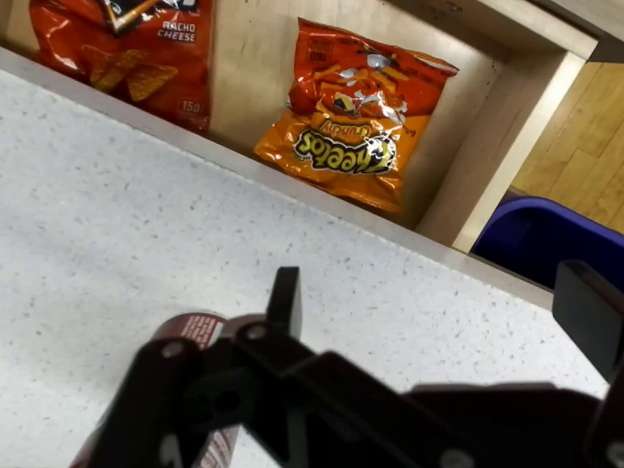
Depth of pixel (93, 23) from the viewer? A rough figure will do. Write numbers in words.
two hundred ninety-eight millimetres
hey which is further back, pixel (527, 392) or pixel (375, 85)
pixel (375, 85)
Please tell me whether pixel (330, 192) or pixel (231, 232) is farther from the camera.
pixel (330, 192)
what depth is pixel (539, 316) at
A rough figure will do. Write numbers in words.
two hundred forty-eight millimetres
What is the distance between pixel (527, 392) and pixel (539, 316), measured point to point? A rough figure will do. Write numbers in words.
one hundred seventy-seven millimetres
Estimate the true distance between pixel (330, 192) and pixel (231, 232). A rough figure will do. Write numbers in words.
one hundred thirty-five millimetres
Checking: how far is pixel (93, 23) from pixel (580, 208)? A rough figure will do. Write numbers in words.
one thousand one hundred twelve millimetres
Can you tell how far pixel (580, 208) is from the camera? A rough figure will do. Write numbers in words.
one thousand ninety-six millimetres
